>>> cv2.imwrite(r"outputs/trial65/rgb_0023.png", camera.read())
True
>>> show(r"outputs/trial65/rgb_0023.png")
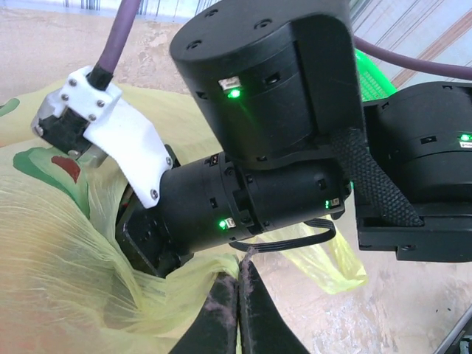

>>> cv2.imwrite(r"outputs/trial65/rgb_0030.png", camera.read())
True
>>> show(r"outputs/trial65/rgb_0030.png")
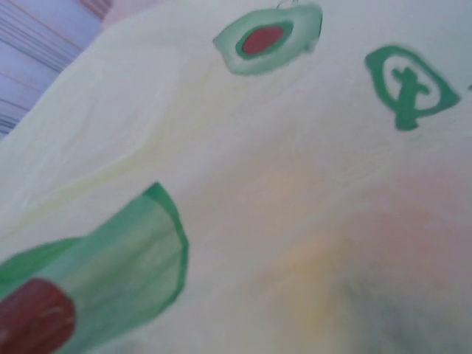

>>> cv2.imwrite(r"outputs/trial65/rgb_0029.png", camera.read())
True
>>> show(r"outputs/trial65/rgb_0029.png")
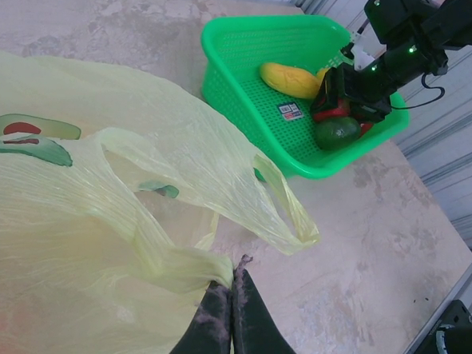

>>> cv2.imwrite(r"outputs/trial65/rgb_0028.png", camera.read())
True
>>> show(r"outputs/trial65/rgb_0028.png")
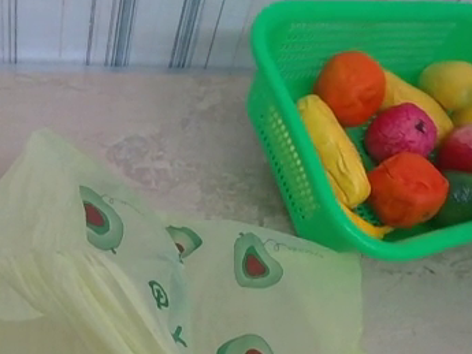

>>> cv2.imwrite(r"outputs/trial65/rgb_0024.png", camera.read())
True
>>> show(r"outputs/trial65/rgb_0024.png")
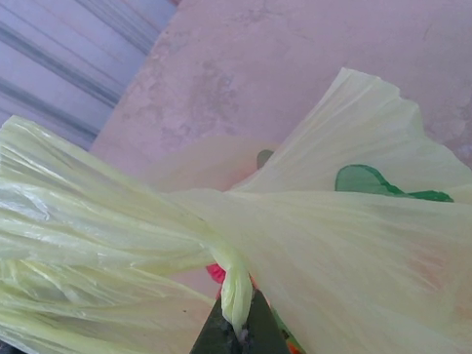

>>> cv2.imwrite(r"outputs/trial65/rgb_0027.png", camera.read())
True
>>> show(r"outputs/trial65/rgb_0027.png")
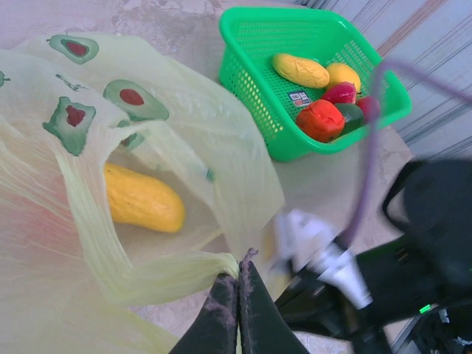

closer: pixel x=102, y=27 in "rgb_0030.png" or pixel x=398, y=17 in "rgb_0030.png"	pixel x=398, y=17 in "rgb_0030.png"
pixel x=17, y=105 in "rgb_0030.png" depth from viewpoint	16.5 inches
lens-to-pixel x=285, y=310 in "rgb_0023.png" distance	14.2 inches
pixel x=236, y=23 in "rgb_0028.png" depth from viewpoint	28.1 inches
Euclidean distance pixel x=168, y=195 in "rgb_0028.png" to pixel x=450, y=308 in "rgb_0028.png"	11.5 inches
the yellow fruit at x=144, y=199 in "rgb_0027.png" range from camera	11.0 inches
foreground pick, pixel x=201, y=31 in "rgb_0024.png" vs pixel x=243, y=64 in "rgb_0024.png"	pixel x=243, y=64 in "rgb_0024.png"
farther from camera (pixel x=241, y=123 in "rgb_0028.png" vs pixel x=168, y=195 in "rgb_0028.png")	pixel x=241, y=123 in "rgb_0028.png"
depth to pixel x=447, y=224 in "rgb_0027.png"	6.2 inches
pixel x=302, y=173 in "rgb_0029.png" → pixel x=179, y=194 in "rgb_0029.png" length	6.2 inches
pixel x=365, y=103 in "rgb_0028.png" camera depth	22.8 inches
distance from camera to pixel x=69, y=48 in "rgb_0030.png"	17.2 inches
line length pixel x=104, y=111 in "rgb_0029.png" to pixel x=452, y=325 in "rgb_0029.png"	22.1 inches
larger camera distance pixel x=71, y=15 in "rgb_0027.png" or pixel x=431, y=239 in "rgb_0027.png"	pixel x=71, y=15 in "rgb_0027.png"
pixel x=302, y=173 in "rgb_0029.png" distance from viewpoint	14.6 inches
